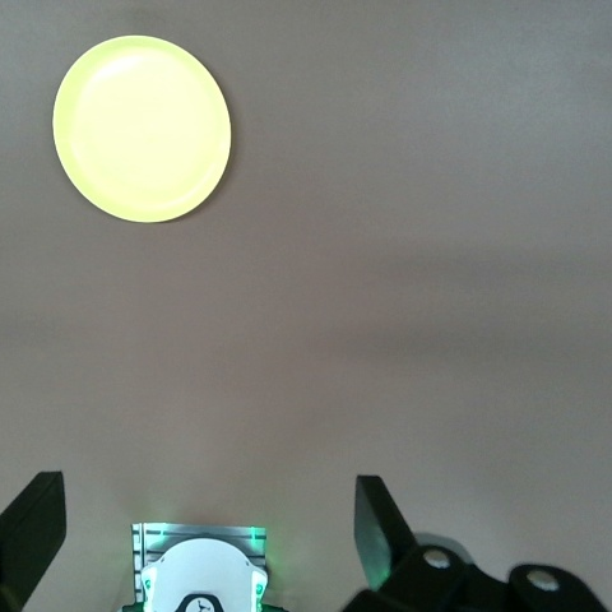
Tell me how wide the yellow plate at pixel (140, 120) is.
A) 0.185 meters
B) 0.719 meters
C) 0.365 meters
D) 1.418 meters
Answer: A
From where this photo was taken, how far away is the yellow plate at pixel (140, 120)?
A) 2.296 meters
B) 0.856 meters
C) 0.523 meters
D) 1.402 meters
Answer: C
